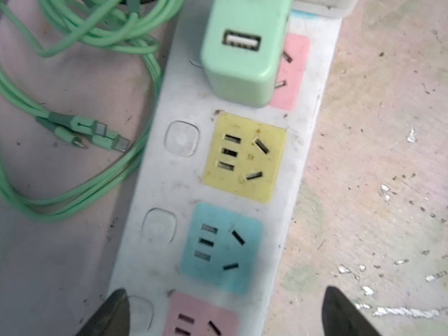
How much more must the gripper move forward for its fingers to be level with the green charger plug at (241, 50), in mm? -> 31 mm.
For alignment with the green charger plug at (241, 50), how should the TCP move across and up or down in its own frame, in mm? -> Right by 7 mm, up by 69 mm.
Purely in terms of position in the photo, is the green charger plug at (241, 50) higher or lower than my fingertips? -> Higher.
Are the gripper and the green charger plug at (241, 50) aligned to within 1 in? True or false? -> False.
